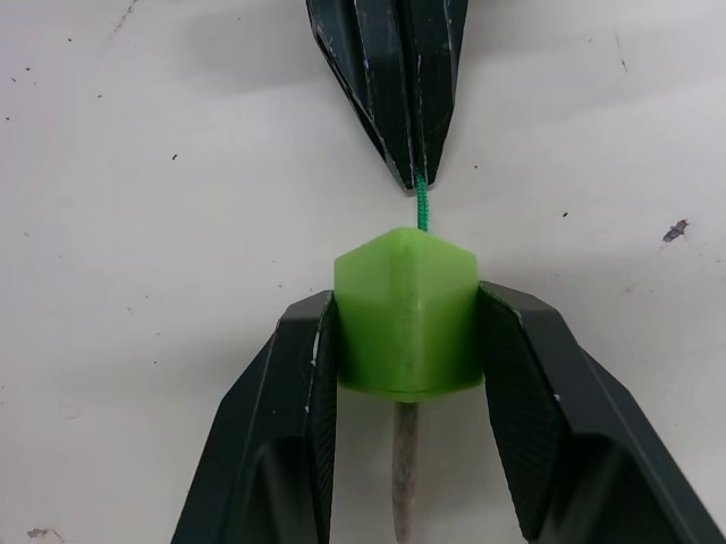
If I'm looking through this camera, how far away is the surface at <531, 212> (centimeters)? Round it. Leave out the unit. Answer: 10
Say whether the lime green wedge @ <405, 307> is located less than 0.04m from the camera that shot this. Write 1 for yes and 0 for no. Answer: 0
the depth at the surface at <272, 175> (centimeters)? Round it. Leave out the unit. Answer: 11
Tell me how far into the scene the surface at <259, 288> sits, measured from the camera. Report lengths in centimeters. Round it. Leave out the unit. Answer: 10
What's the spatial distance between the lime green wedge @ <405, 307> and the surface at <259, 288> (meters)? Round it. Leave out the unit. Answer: 0.04
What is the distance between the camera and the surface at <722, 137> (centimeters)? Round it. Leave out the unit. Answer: 11
